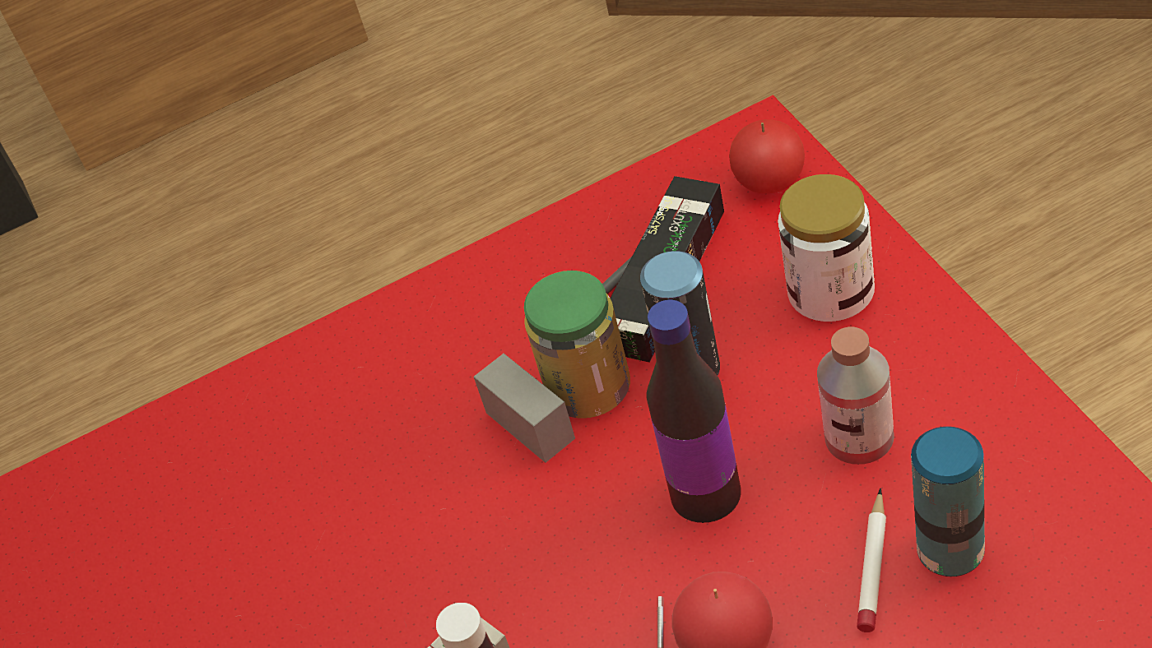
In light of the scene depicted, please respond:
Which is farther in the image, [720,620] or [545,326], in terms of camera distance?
[545,326]

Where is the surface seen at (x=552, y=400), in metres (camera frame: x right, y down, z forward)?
(-0.020, 0.065, 1.515)

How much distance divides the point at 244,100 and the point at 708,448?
171.2 centimetres

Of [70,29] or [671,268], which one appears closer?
[671,268]

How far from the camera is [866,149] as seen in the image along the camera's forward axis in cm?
257.6

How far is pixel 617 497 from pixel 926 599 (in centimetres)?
27.6

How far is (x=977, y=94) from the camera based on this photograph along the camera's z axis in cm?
261.0

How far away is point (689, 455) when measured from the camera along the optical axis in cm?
139.9

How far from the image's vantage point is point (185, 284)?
2648 millimetres

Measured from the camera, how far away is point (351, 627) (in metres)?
1.464

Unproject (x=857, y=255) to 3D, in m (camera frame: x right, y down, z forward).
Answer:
(0.244, -0.060, 1.528)

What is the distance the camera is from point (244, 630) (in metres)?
1.481

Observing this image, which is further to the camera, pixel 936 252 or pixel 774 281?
pixel 936 252

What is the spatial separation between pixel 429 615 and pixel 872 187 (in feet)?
4.185

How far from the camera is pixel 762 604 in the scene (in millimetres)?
1343

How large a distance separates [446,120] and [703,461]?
1478 mm

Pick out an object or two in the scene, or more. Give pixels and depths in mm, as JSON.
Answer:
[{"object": "marker", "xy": [871, 567], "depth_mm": 1396}]

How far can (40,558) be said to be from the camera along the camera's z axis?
1571mm
